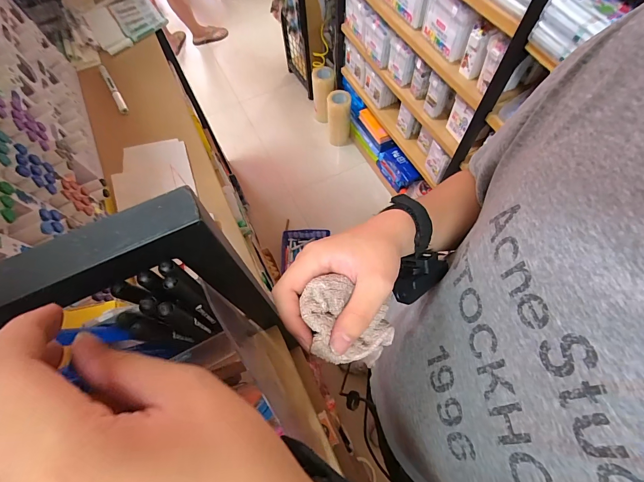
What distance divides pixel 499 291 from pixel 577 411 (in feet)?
0.284

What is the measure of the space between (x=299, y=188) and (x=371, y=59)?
2.366 feet

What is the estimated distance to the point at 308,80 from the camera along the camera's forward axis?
205.2cm

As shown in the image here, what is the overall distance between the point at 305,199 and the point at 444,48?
97.1cm

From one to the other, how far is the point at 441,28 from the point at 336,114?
2.693 feet

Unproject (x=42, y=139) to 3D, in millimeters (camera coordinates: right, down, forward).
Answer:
(-322, -117, 373)

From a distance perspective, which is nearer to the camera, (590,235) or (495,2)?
(590,235)

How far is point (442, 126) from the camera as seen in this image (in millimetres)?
1242

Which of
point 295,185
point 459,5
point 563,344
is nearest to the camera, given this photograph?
point 563,344

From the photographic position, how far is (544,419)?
201 millimetres

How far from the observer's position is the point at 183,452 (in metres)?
0.107

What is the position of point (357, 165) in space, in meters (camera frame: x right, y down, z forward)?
(0.197, -0.425, 1.813)

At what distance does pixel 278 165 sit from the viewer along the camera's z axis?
72.87 inches

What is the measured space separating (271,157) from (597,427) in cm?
183.4

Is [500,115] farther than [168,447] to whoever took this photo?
Yes

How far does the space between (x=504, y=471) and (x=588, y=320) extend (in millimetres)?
122

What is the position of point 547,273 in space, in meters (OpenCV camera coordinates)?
(0.148, 0.022, 0.212)

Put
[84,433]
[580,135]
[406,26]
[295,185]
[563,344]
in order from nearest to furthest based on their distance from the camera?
1. [84,433]
2. [563,344]
3. [580,135]
4. [406,26]
5. [295,185]

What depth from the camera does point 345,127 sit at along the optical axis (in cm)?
186.0

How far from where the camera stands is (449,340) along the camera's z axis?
299 millimetres

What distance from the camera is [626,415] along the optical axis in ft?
0.534

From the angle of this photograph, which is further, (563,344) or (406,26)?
(406,26)

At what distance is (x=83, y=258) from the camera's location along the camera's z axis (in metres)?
0.158
